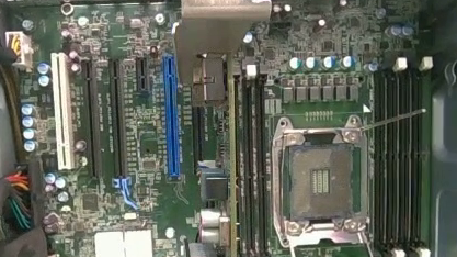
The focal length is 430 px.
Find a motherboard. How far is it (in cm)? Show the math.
Location: (124, 143)
Endpoints: (44, 180), (427, 154)
Span in the image = sqrt((427 - 44)^2 + (180 - 154)^2) = 384 px
Actual span: about 29.4 cm
Depth = focal length * actual span / span in the image = 430 * 29.4 / 384 = 32.9 cm
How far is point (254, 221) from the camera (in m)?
0.33
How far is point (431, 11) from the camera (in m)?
0.32
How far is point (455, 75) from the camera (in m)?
0.31
